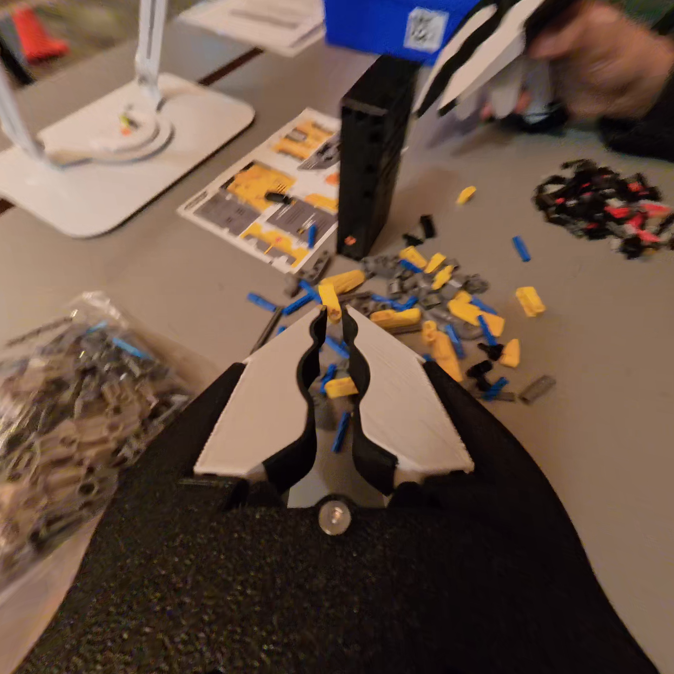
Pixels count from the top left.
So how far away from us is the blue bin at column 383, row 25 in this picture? 34.7 centimetres
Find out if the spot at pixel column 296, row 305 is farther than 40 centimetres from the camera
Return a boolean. False
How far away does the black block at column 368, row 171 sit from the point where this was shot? 16.0 centimetres
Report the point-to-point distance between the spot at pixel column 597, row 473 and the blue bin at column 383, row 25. 50.3 centimetres
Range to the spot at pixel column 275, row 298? 21.0 centimetres
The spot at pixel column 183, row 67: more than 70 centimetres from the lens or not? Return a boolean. False
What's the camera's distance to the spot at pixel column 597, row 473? 16.0 centimetres
